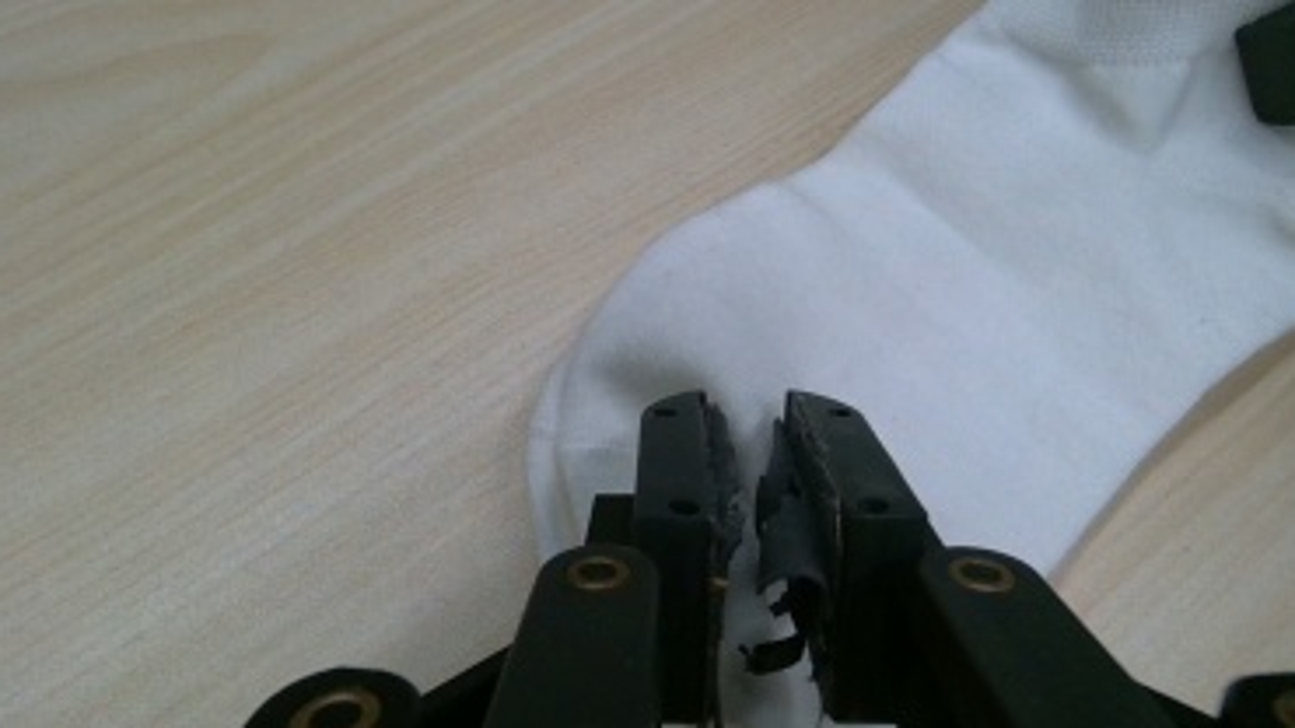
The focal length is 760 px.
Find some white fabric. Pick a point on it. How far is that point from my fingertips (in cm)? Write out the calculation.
Where the fingertips would meet: pixel (747, 470), depth ~ 11.4 cm
White fabric: pixel (988, 299), depth ~ 13.3 cm
Ahead = object depth - fingertip depth = 13.3 - 11.4 = 1.9 cm
Right of the fingertips ~ 4.4 cm
Down from the fingertips ~ -2.9 cm
Total distance = sqrt(ahead**2 + right**2 + down**2) = sqrt(1.9**2 + 4.4**2 + (-2.9)**2) = 5.6 cm
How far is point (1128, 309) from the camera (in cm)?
13.6
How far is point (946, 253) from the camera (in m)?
0.136
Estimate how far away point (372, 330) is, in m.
0.135
